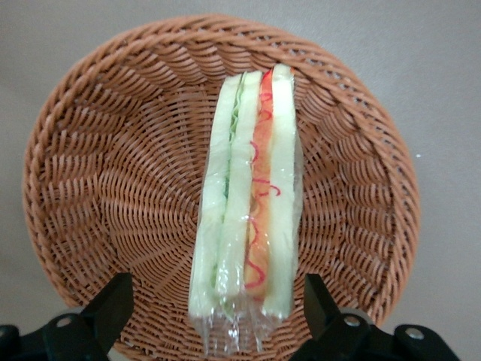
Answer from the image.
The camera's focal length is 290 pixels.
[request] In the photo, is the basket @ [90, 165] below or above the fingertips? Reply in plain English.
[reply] The basket @ [90, 165] appears above the fingertips in the photo.
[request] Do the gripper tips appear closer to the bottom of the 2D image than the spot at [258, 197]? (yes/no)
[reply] Yes.
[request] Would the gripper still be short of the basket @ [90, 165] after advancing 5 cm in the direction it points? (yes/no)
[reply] Yes
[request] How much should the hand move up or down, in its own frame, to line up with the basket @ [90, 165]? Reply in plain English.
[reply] The up/down move of the end effector in its own frame that lines it up with the basket @ [90, 165] is 5.4 cm up.
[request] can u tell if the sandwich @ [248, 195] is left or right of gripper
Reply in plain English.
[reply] To reach the sandwich @ [248, 195], the hand has to go right.
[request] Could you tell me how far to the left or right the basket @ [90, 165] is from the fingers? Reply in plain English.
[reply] The side offset from the fingertips to the basket @ [90, 165] works out to 11.5 cm left.
